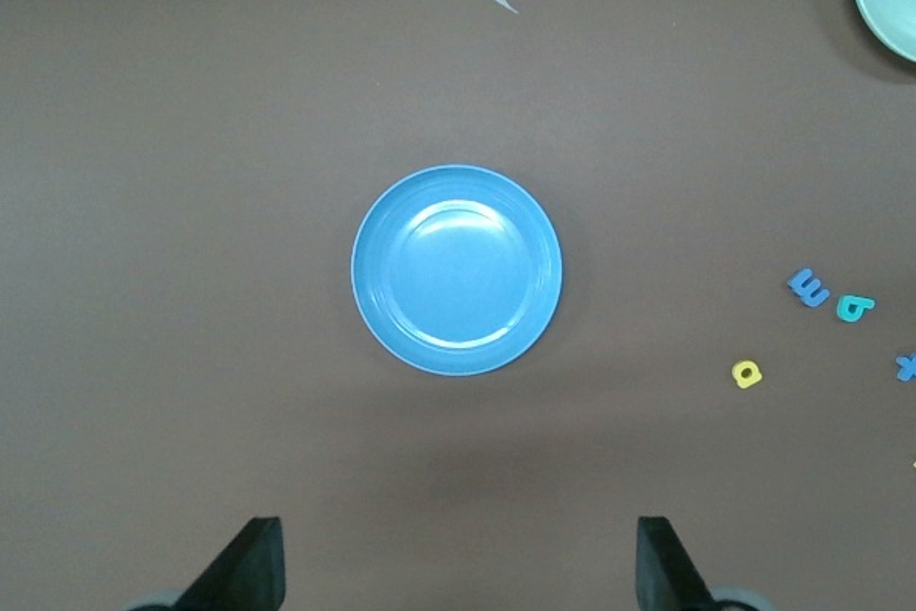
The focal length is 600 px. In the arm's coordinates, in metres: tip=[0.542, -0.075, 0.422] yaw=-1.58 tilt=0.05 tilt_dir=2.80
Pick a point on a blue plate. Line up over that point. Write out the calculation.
Blue plate: at (455, 262)
Spot straight below the gripper: (496, 310)
Offset right in the picture: about -0.038 m
Offset up in the picture: about 0.048 m
Picture right, in the arm's axes = (cos(yaw), sin(yaw)) = (cos(-1.58), sin(-1.58)) = (-0.009, -1.000)
Picture up, in the arm's axes = (-sin(yaw), cos(yaw)) = (1.000, -0.009)
Move = offset right * picture right + offset up * picture up = -0.038 * (-0.009, -1.000) + 0.048 * (1.000, -0.009) = (0.048, 0.038) m
New position = tip + move = (0.542, -0.075) + (0.048, 0.038) = (0.590, -0.037) m
Distance to move = sqrt(0.048^2 + 0.038^2) = 0.061 m
Lined up to begin with (within 0.02 m)? 0.061 >= 0.02, so no
